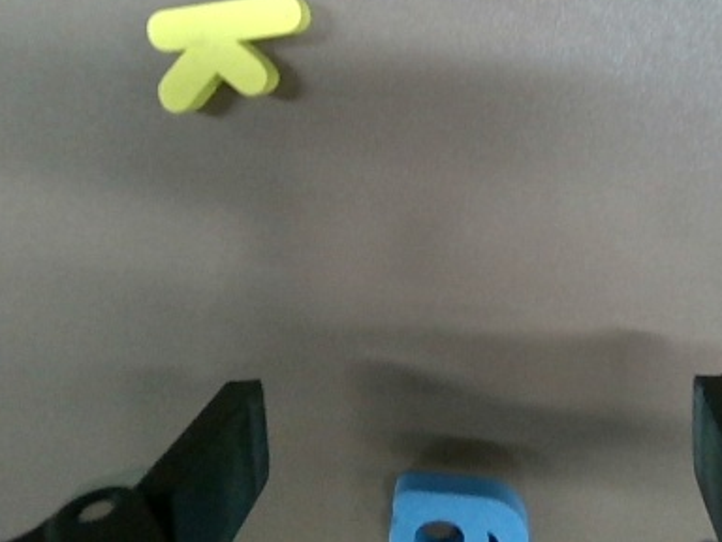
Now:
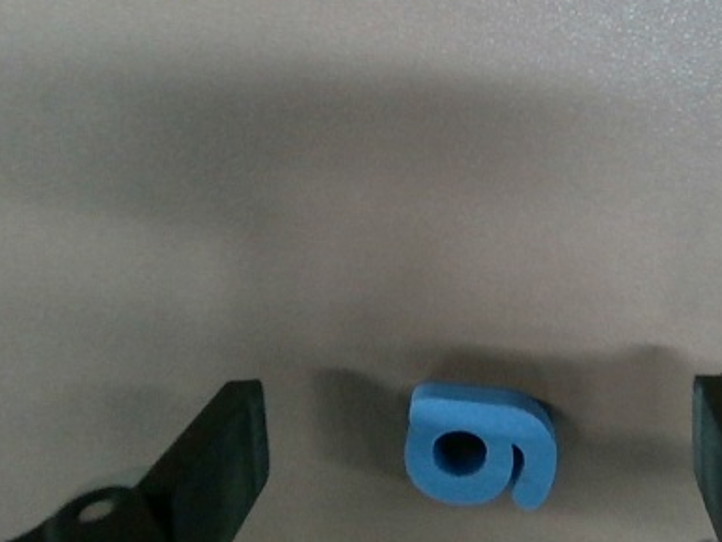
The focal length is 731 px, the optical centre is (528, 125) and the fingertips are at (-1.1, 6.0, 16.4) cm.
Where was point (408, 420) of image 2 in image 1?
[392, 508]
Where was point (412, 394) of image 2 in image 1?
[396, 484]
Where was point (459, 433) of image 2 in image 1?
[439, 523]
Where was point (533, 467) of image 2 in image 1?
out of view
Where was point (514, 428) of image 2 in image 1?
[490, 518]
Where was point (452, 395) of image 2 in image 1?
[433, 487]
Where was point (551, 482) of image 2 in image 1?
out of view
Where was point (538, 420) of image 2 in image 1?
[513, 510]
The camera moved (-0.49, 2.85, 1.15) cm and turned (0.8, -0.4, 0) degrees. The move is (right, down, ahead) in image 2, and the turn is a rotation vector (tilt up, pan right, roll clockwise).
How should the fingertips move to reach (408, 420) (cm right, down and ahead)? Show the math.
Same point in image 1: (392, 508)
Lens distortion: small
Corrected for the turn = (392, 508) rotated by (-0.8, 0.4, 0) degrees = (396, 521)
Disparity in y = 521 - 420 = 101 px
Pixels from centre = 521 - 125 = 396 px
Depth = (focal length * move down - pixels from centre * move ahead) / disparity = (731 * 2.85 - 396 * 1.15) / 101 = (2083.35 - 455.4) / 101 = 1627.95 / 101 = 16.1 cm
Right of the camera = (x - centre x) * depth / focal length = (408 - 528) * 16.1 / 731 = -2.6 cm
Down from the camera = (y - centre y) * depth / focal length = (420 - 125) * 16.1 / 731 = 6.5 cm
From the fingertips = (right, down, depth) - fingertips = (-2.6, 6.5, 16.1) - (-1.1, 6.0, 16.4) = (-1.5, 0.5, -0.3) cm
Would closing now pinch that exact spot? yes
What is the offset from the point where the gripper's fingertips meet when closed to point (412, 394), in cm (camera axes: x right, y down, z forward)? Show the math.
Same point in image 1: (396, 484)
Lens distortion: small
Corrected for the turn = (396, 484) rotated by (-0.8, 0.4, 0) degrees = (400, 496)
Disparity in y = 496 - 394 = 102 px
Pixels from centre = 496 - 125 = 371 px
Depth = (focal length * move down - pixels from centre * move ahead) / disparity = (731 * 2.85 - 371 * 1.15) / 102 = (2083.35 - 426.65) / 102 = 1656.7 / 102 = 16.2 cm
Right of the camera = (x - centre x) * depth / focal length = (412 - 528) * 16.2 / 731 = -2.6 cm
Down from the camera = (y - centre y) * depth / focal length = (394 - 125) * 16.2 / 731 = 6.0 cm
From the fingertips = (right, down, depth) - fingertips = (-2.6, 6.0, 16.2) - (-1.1, 6.0, 16.4) = (-1.5, 0.0, -0.2) cm
Would closing now pinch that exact spot? yes
